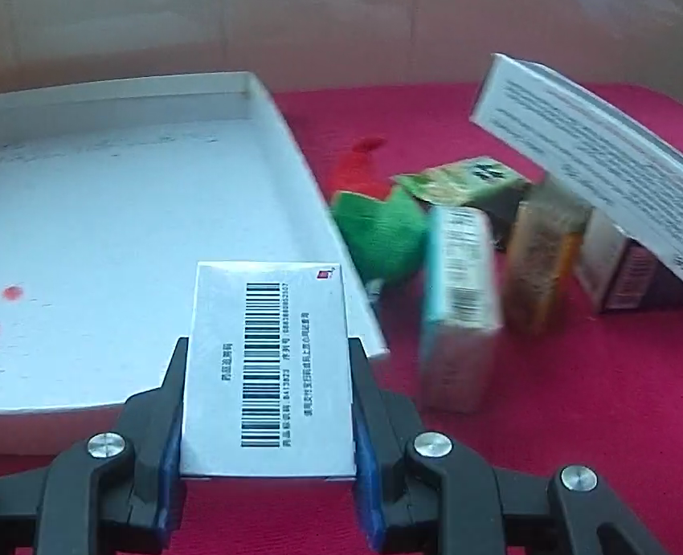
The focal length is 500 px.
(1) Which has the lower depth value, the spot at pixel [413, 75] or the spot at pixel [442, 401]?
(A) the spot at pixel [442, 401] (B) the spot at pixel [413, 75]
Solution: A
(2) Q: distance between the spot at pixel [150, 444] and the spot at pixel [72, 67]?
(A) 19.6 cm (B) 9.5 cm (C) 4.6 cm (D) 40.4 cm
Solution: D
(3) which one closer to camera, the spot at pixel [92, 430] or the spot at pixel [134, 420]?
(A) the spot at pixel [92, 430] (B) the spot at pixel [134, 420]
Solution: B
